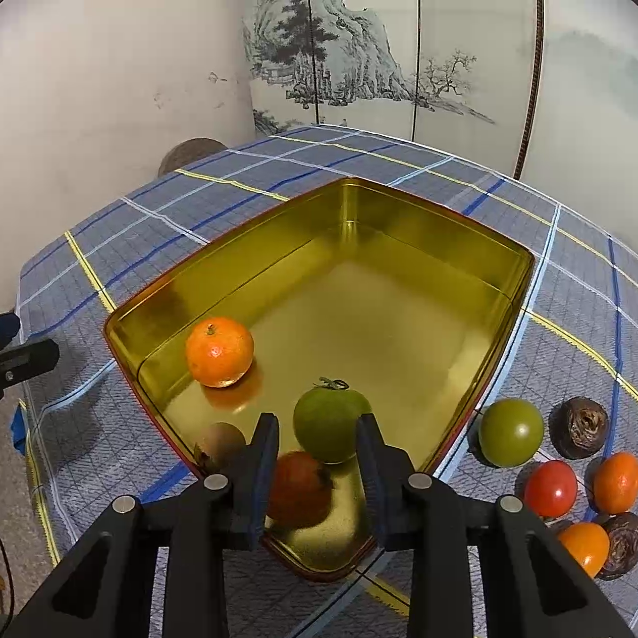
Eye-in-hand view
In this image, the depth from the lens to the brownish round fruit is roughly thirteen centimetres.
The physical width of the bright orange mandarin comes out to four centimetres.
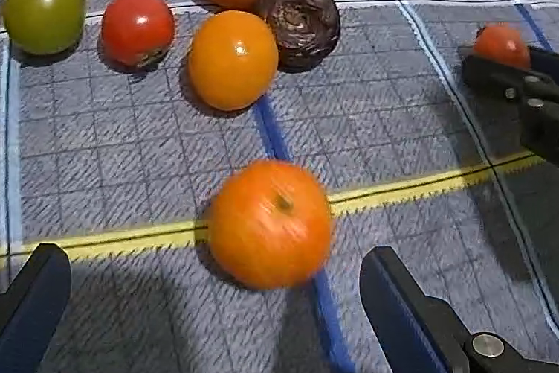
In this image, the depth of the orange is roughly thirteen centimetres.
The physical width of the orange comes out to four centimetres.
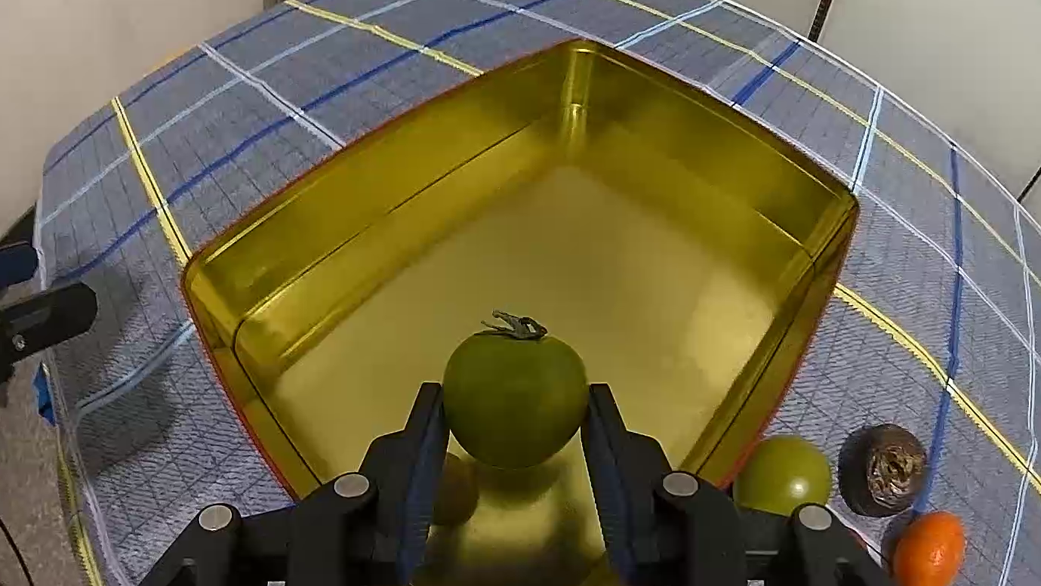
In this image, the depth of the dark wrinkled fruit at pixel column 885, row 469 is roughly twelve centimetres.
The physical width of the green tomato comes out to four centimetres.
